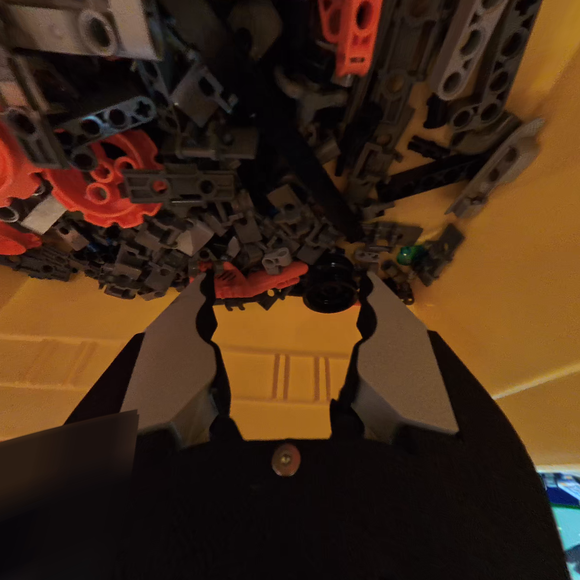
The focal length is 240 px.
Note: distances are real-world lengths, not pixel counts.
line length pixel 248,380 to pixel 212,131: 12 centimeters
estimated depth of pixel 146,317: 15 centimeters
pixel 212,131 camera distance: 8 centimeters
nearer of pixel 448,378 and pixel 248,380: Pixel 448,378
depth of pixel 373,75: 8 centimeters
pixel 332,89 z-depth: 8 centimeters
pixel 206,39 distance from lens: 6 centimeters
